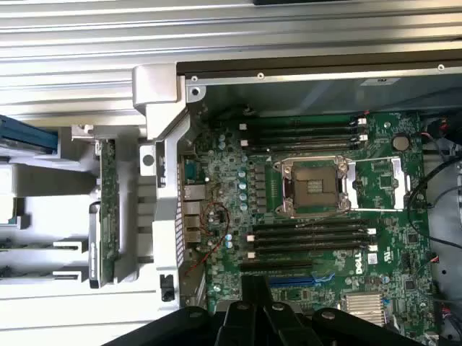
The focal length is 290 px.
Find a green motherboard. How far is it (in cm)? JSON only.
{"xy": [231, 180], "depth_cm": 36.3}
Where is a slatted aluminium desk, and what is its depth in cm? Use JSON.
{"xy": [86, 43], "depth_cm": 39.3}
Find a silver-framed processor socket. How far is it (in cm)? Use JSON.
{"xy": [314, 187], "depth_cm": 36.1}
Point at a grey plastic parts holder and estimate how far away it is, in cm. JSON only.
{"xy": [128, 238], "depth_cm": 37.2}
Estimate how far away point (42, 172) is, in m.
0.271
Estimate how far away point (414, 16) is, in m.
0.385
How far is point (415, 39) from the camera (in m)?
0.383
